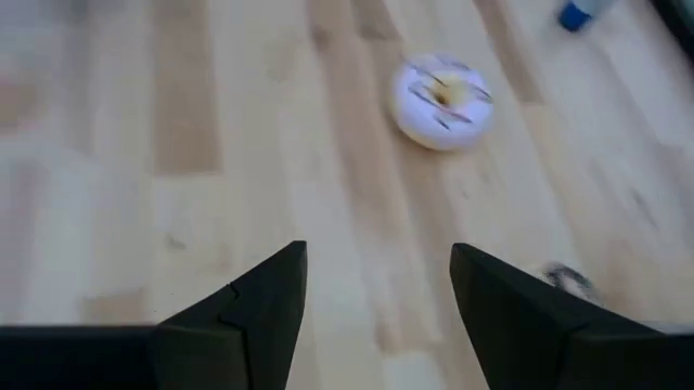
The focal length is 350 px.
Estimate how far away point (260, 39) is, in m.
0.305
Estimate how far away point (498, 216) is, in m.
0.279
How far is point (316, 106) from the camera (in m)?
0.290
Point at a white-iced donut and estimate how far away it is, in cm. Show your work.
Pixel: (441, 107)
Endpoints: (395, 76), (482, 128)
Size in the image = √((482 - 395)² + (128 - 76)²) = 101 px
Real size ≈ 8.1 cm
Distance from the camera = focal length · real size / size in the image = 350 · 8.1 / 101 = 28.1 cm
